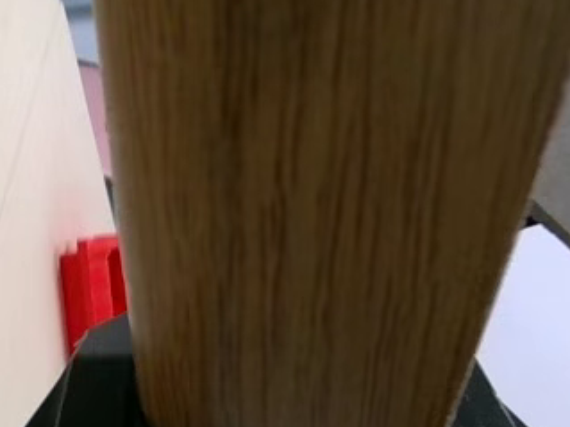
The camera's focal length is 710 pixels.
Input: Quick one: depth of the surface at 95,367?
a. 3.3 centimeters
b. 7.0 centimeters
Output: b. 7.0 centimeters
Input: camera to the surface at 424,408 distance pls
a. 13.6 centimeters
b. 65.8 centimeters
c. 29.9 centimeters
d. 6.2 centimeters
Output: d. 6.2 centimeters
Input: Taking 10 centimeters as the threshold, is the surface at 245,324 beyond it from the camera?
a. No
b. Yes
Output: a. No
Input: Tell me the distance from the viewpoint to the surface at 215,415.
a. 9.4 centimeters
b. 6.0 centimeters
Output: b. 6.0 centimeters
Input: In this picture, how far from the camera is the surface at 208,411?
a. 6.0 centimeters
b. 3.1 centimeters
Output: a. 6.0 centimeters
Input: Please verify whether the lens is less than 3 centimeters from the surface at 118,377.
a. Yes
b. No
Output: b. No
